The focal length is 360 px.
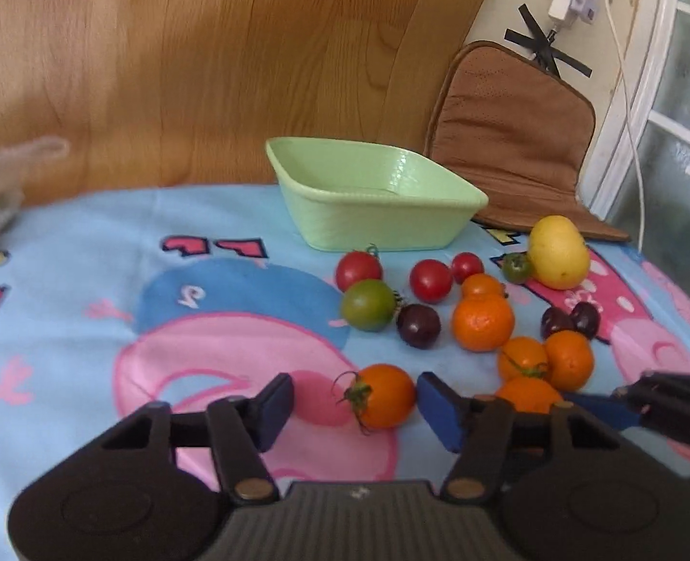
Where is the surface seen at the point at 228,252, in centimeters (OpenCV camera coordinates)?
(-8.3, -2.0, 24.6)

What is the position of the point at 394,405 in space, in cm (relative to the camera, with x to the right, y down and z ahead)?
(2.1, 5.2, 14.3)

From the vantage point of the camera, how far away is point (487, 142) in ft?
1.541

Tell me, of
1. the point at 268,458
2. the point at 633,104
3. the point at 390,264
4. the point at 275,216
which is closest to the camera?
the point at 268,458

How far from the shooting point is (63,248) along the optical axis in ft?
0.713

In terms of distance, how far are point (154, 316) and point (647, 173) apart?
81.0cm

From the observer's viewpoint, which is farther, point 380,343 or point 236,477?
point 380,343

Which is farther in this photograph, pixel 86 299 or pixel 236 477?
pixel 86 299

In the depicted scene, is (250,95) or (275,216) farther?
(250,95)

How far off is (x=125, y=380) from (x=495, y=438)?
160 mm

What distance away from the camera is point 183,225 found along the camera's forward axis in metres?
0.268

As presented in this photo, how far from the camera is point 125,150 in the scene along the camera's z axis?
32.9 centimetres

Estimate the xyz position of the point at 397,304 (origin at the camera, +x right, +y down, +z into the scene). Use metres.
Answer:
(0.030, 0.013, 0.203)

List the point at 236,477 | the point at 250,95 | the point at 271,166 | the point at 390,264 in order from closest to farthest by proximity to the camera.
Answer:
the point at 236,477
the point at 390,264
the point at 250,95
the point at 271,166

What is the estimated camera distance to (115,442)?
73mm

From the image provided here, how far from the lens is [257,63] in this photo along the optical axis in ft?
1.078

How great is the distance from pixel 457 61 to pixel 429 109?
80mm

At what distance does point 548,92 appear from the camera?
17.39 inches

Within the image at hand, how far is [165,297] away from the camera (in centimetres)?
19.7

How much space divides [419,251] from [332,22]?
268 mm

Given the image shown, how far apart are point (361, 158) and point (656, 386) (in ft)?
1.146

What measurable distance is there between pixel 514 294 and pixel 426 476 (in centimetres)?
18.1

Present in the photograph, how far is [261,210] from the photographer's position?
1.013 ft
